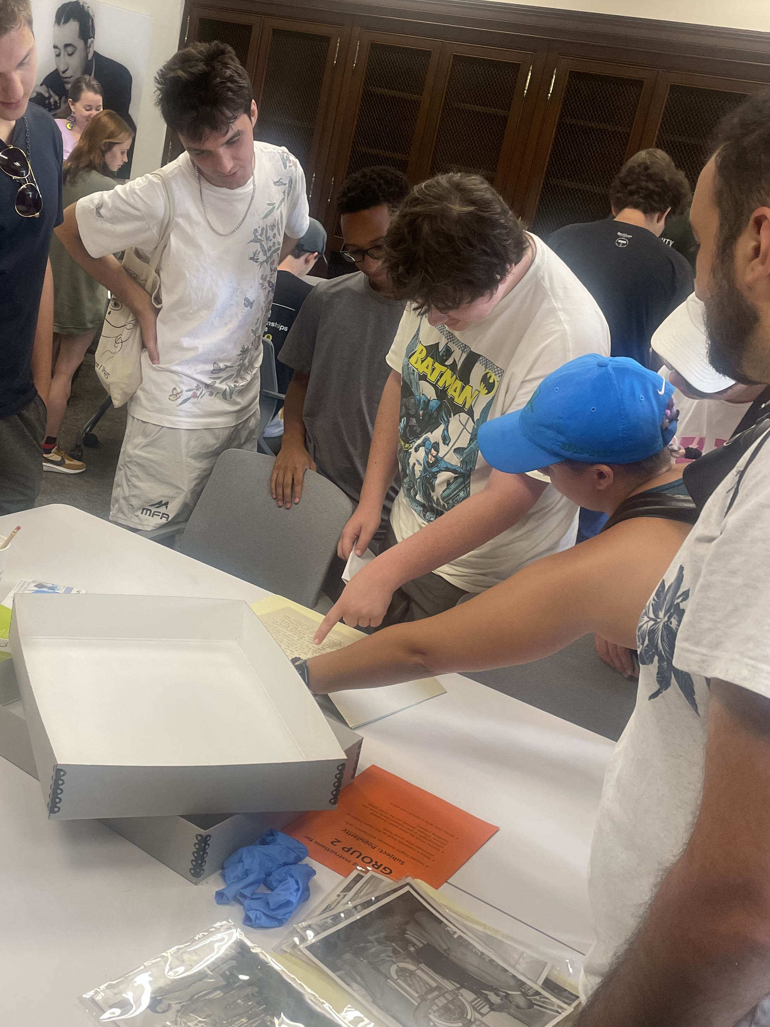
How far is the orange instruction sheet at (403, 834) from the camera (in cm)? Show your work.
Opposite edges: (283, 829), (497, 828)
True span ≈ 25.5 cm
Span in pixels = sqrt((497 - 283)^2 + (829 - 828)^2) = 214 px
Focal length ≈ 950 px
Distance = focal length * true span / span in pixels = 950 * 25.5 / 214 = 113.2 cm
